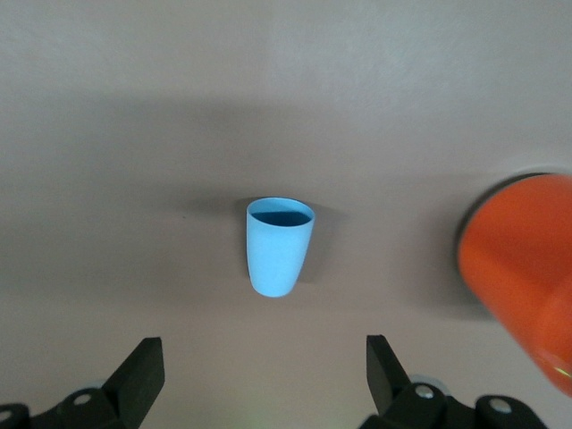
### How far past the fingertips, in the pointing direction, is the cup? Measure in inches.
8.7in

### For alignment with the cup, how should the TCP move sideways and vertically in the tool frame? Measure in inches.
Right by 0.1in, up by 0.0in

